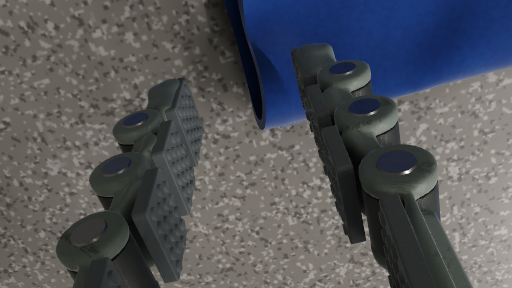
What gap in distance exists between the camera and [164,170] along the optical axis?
12.5cm

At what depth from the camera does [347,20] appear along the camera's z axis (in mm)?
197

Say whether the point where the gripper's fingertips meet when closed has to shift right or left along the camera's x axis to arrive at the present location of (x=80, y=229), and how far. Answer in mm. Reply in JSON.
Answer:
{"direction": "left", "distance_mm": 34}

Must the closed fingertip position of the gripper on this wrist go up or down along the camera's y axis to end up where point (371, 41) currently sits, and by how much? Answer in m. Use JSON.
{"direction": "up", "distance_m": 0.035}

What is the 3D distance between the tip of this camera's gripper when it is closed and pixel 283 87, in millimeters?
43

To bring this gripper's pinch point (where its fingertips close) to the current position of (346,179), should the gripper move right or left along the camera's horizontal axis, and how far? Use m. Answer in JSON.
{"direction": "right", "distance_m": 0.022}

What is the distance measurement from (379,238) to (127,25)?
164mm

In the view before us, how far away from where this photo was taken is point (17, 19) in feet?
0.704

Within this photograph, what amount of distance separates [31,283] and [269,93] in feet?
0.647

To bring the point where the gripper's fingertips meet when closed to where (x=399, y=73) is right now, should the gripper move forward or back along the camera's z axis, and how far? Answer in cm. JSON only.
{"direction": "forward", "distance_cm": 5.2}

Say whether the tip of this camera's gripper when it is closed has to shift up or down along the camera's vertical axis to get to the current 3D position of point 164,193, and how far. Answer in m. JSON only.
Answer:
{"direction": "down", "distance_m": 0.020}

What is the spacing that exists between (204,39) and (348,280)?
169 millimetres

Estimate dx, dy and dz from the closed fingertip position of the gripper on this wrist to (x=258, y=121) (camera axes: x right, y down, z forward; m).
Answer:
(0.004, -0.002, 0.055)

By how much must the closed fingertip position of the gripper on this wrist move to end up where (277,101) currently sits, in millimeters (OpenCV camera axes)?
(11, -9, 39)

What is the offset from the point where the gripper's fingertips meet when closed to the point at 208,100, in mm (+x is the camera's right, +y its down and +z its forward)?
(-21, -13, 86)

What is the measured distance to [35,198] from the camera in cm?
25.6

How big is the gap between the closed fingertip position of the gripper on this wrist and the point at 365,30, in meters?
0.079

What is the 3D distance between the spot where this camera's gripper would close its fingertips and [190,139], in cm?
1.9

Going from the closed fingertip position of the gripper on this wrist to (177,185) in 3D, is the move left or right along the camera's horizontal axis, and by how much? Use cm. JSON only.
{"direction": "left", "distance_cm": 1.8}

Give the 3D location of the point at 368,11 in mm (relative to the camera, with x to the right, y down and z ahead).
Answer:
(47, -55, 197)
